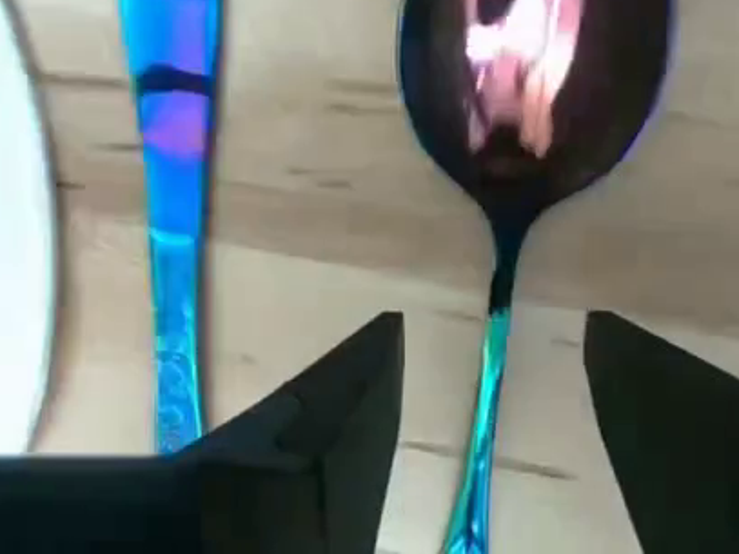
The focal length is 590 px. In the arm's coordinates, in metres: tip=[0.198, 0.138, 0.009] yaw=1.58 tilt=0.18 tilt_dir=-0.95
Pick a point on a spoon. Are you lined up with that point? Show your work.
Spoon: pixel (536, 11)
Where the gripper would land: (498, 284)
Error right in the picture: about 0.003 m
Error up in the picture: about 0.053 m
Picture right, in the arm's axes = (cos(yaw), sin(yaw)) = (cos(1.58), sin(1.58)) = (-0.009, 1.000)
Picture up, in the arm's axes = (-sin(yaw), cos(yaw)) = (-1.000, -0.009)
Move = error right * picture right + error up * picture up = 0.003 * (-0.009, 1.000) + 0.053 * (-1.000, -0.009) = (-0.053, 0.003) m
New position = tip + move = (0.198, 0.138) + (-0.053, 0.003) = (0.145, 0.141) m
Distance to move = sqrt((-0.053)^2 + 0.003^2) = 0.053 m
Lined up (within 0.02 m)? 0.053 >= 0.02, so no
